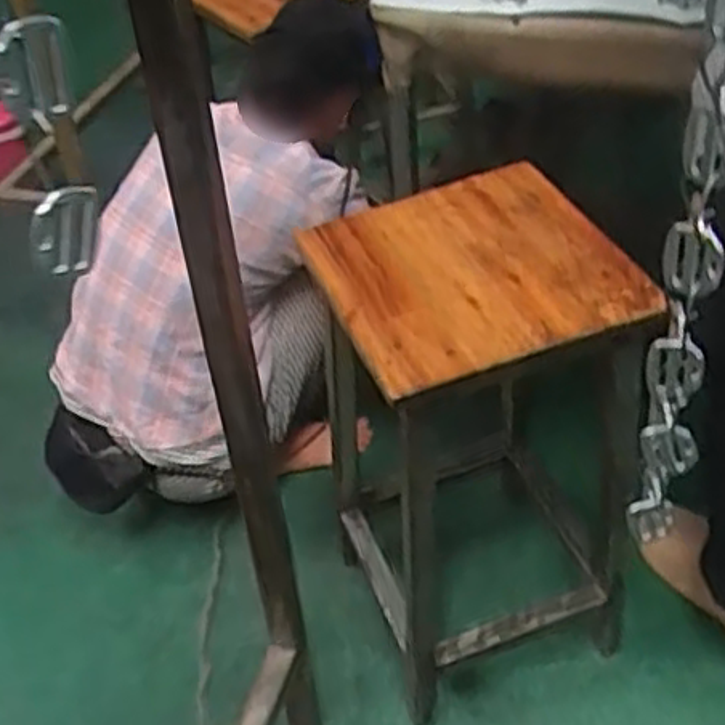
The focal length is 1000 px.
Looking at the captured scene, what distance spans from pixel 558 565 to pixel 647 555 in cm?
16.1

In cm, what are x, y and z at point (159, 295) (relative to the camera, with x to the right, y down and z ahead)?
(-28.0, -9.2, 136.3)

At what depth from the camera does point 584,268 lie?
105.7 cm

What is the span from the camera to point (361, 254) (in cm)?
111.1

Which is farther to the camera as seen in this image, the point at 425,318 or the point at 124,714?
the point at 124,714

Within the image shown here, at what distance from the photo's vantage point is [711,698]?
1.361 m

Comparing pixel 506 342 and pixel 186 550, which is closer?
pixel 506 342

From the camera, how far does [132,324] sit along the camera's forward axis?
1421 millimetres

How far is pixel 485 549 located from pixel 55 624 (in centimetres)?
68.0

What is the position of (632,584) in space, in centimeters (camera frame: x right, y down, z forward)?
(38.0, 31.2, 143.3)

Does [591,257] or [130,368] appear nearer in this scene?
[591,257]

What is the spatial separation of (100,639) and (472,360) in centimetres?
84.3

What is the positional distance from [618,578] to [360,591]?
0.395 metres

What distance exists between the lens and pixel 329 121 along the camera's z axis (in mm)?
1430

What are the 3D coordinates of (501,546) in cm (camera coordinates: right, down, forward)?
(21.0, 27.9, 153.8)

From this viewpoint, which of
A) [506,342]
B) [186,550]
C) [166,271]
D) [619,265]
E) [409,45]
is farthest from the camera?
[186,550]

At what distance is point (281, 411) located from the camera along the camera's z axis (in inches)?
62.10

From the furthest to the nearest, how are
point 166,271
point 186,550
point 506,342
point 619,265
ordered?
point 186,550
point 166,271
point 619,265
point 506,342

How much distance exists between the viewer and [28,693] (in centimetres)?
149.5

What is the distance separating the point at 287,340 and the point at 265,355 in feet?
0.145

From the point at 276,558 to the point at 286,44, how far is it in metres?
0.797

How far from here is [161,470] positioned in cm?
149.2

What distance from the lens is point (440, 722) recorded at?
1.363 m
